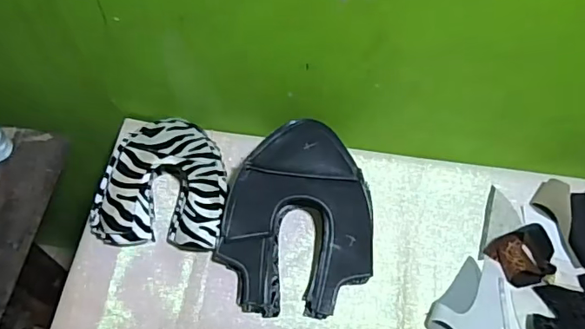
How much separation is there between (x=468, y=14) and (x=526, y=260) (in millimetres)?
342

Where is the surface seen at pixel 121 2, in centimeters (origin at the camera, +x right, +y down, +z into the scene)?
(-19.3, -18.3, 57.1)

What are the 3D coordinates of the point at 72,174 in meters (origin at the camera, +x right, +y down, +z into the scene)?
(-0.517, 0.023, 1.192)

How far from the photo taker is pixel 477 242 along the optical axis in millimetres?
690

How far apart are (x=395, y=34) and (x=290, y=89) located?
0.164 metres

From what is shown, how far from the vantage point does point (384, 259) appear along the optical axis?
26.69 inches

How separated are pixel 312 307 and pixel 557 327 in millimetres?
295

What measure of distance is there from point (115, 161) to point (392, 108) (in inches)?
14.67

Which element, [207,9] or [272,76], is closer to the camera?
[207,9]

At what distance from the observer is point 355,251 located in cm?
64.1

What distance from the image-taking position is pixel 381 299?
2.145ft

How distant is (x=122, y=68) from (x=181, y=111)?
0.104m

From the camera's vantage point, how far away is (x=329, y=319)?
0.645 meters

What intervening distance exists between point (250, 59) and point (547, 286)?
0.475 meters

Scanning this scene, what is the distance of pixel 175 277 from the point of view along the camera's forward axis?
2.166 ft

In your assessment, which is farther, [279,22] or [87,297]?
[87,297]

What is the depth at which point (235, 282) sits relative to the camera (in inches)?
25.80

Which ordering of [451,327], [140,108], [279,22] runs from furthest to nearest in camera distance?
[140,108], [451,327], [279,22]

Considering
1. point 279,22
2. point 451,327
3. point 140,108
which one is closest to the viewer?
point 279,22

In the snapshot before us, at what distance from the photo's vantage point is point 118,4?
0.575 metres

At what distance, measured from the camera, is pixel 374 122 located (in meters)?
0.696

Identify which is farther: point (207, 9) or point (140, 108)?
point (140, 108)

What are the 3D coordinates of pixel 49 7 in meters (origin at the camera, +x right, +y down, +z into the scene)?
(-0.289, -0.187, 0.603)
